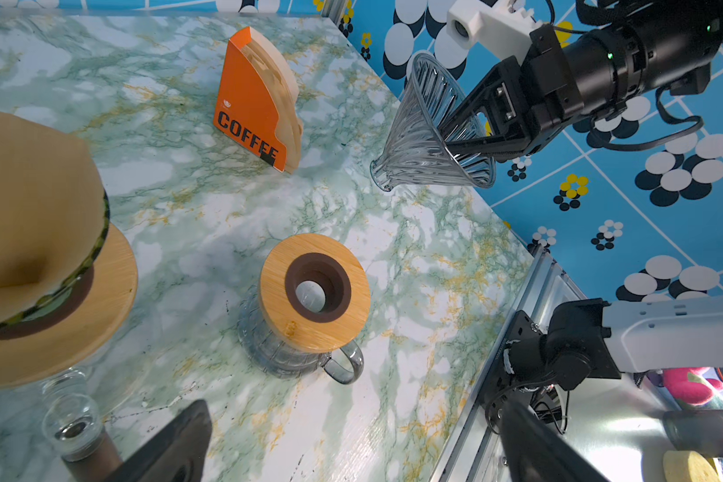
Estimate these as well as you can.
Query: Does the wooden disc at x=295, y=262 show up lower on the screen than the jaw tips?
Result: no
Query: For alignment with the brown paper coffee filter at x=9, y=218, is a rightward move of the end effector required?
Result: no
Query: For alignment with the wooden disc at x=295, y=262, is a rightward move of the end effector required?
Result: no
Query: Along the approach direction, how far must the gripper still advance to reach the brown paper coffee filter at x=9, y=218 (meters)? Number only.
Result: 0.080
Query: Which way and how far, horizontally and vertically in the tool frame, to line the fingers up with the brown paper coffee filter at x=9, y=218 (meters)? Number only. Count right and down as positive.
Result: (-0.172, -0.031)
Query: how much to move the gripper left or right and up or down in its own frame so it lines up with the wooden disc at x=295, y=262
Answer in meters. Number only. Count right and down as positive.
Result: (-0.047, 0.040)
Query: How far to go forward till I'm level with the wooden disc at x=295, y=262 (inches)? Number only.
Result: 6.4
